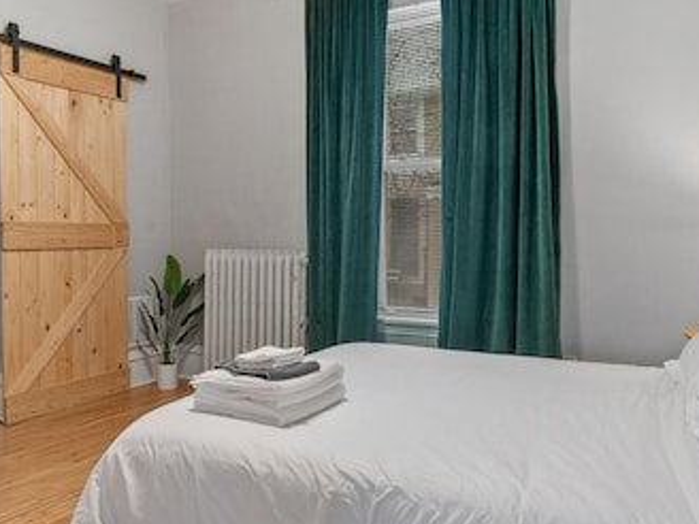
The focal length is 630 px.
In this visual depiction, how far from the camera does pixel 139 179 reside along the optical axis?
430 centimetres

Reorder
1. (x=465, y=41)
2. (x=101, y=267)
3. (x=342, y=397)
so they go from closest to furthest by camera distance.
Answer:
(x=342, y=397) → (x=465, y=41) → (x=101, y=267)

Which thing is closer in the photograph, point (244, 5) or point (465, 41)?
point (465, 41)

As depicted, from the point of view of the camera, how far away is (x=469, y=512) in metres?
1.21

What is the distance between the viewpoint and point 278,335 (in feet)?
13.0

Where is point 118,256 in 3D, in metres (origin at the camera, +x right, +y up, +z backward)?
(-1.54, 0.04, -4.10)

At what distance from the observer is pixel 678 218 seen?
119 inches

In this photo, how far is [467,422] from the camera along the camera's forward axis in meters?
1.61

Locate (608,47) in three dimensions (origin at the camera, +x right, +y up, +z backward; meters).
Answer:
(1.27, 1.06, -3.14)

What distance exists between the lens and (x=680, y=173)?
301 cm

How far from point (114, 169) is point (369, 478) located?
3342mm

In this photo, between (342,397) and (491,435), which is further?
(342,397)

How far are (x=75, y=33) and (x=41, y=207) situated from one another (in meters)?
1.14

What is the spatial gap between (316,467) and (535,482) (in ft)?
1.48

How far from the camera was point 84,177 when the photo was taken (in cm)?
386

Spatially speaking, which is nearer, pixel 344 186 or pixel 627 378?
pixel 627 378

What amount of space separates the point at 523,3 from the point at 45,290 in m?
3.10

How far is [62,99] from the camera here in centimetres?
373

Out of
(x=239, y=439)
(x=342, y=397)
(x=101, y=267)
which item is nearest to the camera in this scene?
(x=239, y=439)

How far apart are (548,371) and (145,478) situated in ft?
4.53

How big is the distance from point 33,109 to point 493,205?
2.66 metres

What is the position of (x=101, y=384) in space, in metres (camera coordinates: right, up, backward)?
(-1.59, -0.78, -3.97)

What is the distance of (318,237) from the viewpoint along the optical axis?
12.4ft
